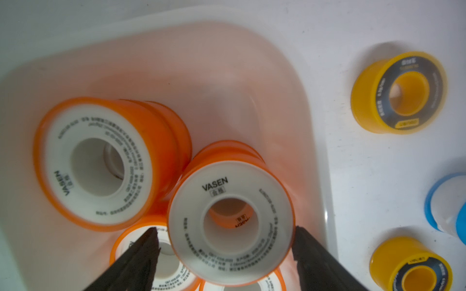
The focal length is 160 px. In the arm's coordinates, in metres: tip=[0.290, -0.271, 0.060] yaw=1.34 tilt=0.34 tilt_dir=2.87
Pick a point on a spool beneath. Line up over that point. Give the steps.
Spool beneath: at (176, 271)
Going straight down, the gripper lands at: (229, 195)
Error right in the picture ≈ -0.041 m
Error up in the picture ≈ -0.047 m
Picture right, in the arm's axes = (cos(yaw), sin(yaw)) = (cos(1.34), sin(1.34)) = (0.229, 0.973)
Picture up, in the arm's axes = (-sin(yaw), cos(yaw)) = (-0.973, 0.229)
Move = error right · picture right + error up · picture up = -0.041 · (0.229, 0.973) + (-0.047) · (-0.973, 0.229) = (0.036, -0.051) m
Target = tip + move = (0.290, -0.271) + (0.036, -0.051) = (0.326, -0.322) m
Length of the move = √(0.036² + (-0.051)²) = 0.062 m
Lined up already (within 0.02 m)? 0.062 ≥ 0.02, so no
